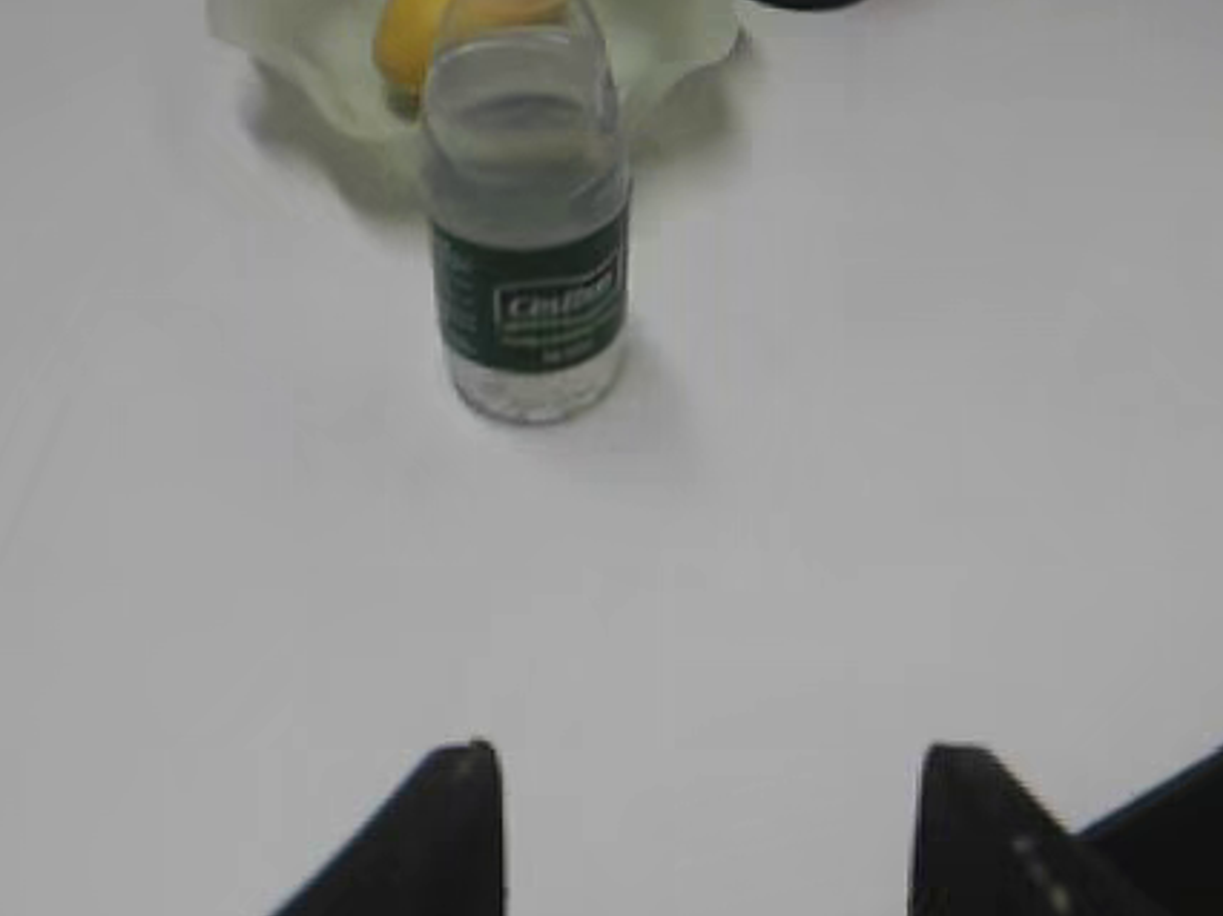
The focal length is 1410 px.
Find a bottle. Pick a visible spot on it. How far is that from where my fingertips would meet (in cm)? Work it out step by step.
Where the fingertips would meet: pixel (707, 887), depth ~ 12.0 cm
Bottle: pixel (518, 110), depth ~ 37.9 cm
Forward = object depth - fingertip depth = 37.9 - 12.0 = 25.9 cm
Right of the fingertips ~ -4.5 cm
Down from the fingertips ~ -13.2 cm
Total distance = sqrt(forward**2 + right**2 + down**2) = sqrt(25.9**2 + (-4.5)**2 + (-13.2)**2) = 29.4 cm
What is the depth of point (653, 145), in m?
0.56
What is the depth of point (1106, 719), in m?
0.40
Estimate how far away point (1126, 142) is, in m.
0.58
